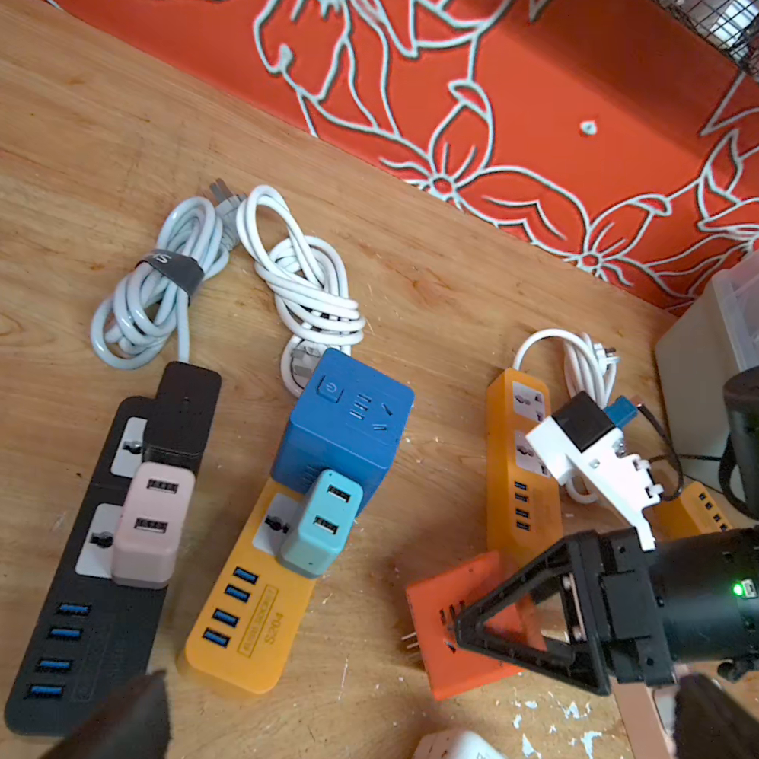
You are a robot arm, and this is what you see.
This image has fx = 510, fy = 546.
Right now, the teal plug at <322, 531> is 167 mm from the gripper tips.
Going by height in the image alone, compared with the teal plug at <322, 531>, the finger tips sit lower.
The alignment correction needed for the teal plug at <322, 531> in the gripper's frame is 45 mm to the left and 79 mm down.
